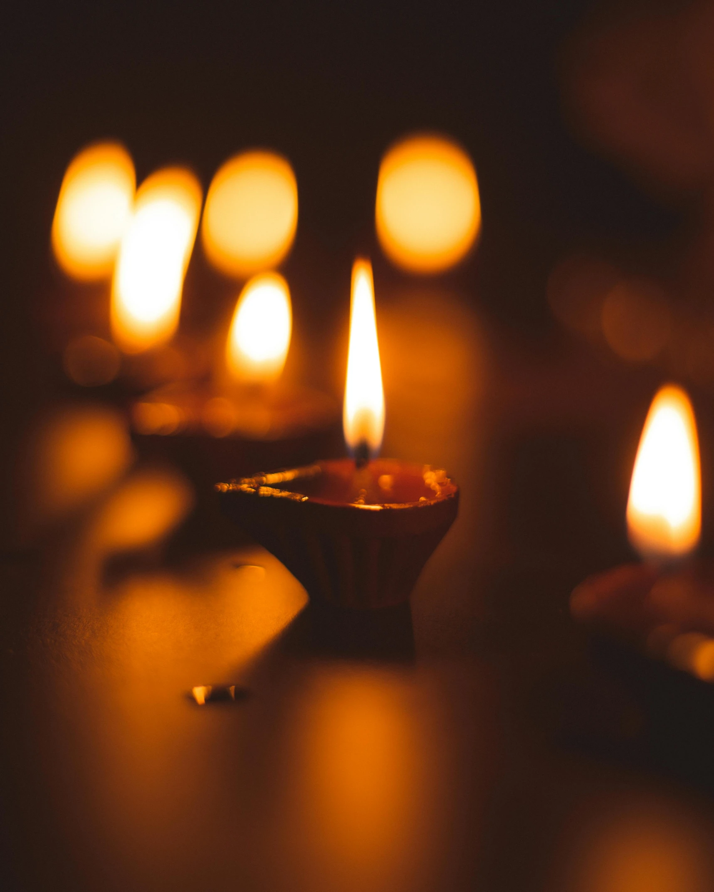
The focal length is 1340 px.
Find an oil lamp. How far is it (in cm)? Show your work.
Position in the image: (352, 495)
Endpoints: (342, 605), (369, 262)
Size in pixels = √((369 - 342)² + (605 - 262)²) = 344 px
Actual size ≈ 9.0 cm
Distance = focal length × actual size / size in pixels = 1340 × 9.0 / 344 = 35.1 cm
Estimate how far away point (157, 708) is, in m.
0.314
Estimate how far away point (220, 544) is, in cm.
40.5
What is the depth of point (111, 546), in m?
0.402
